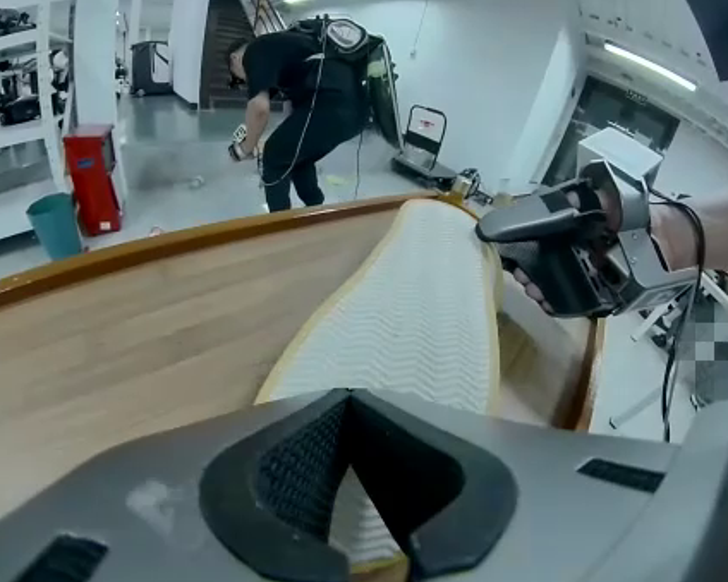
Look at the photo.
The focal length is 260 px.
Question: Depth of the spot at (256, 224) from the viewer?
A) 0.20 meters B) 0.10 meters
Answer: A)

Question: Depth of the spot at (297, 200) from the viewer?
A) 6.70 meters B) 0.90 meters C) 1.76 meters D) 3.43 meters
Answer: C)

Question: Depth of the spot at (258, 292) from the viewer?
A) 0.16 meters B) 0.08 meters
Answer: A)

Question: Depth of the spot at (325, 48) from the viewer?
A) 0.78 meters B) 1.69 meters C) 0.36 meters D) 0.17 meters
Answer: A)

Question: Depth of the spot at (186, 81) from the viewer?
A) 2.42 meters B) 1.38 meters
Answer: A)

